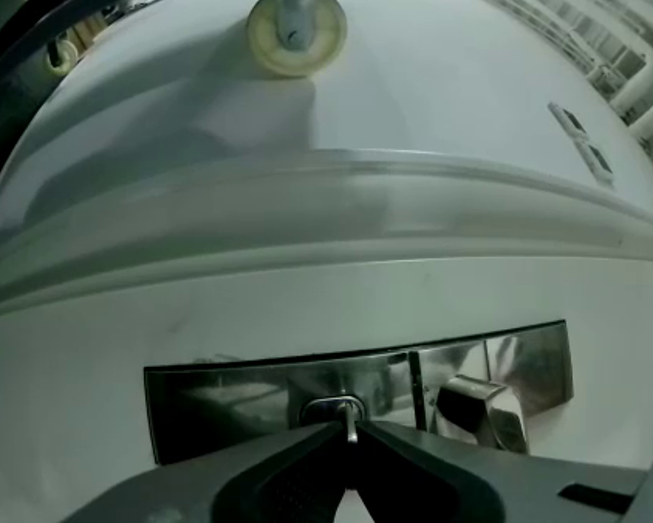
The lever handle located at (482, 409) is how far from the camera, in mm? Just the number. 75
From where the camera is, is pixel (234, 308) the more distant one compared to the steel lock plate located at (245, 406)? yes
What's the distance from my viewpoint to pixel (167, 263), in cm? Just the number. 16.3
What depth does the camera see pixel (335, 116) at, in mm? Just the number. 249
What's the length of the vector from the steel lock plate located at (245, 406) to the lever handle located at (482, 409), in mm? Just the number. 123
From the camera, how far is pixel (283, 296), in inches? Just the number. 5.8
